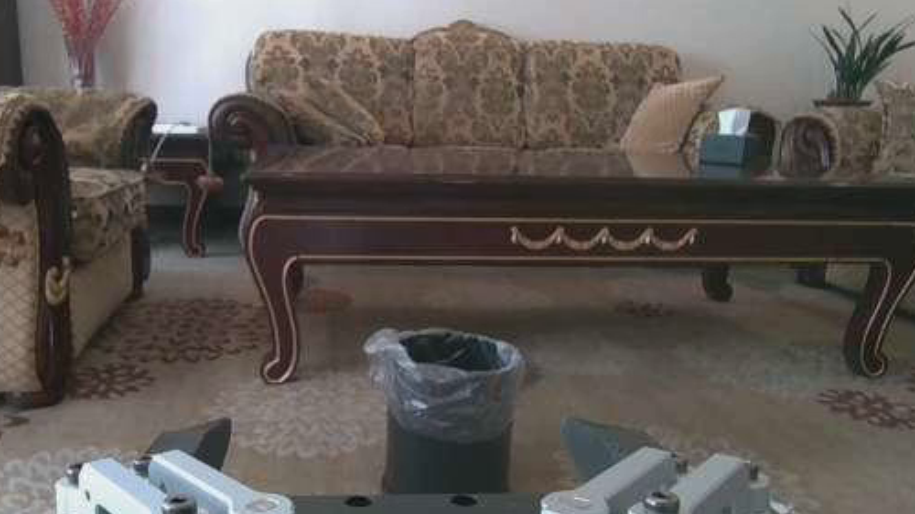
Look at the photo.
Let's figure out how wide the crinkled liner is. (Unit: inches)
9.6 inches
